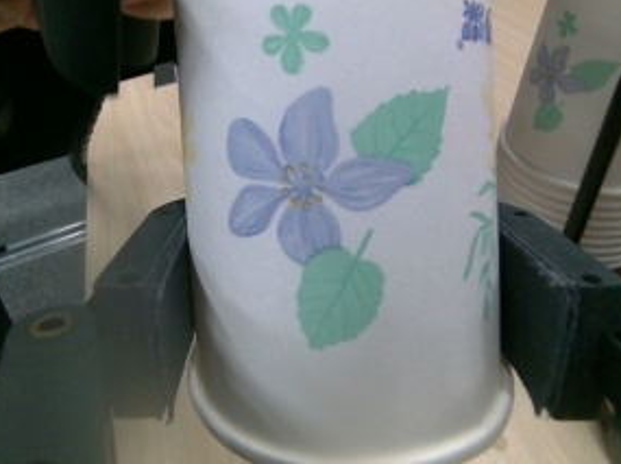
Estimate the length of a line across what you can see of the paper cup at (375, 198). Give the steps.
Real size: about 4.3 cm
Endpoints: (187, 206), (494, 193)
Size in pixels = sqrt((494 - 187)^2 + (206 - 193)^2) = 307 px
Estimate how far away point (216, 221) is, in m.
0.064
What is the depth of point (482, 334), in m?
0.065
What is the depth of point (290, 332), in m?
0.061
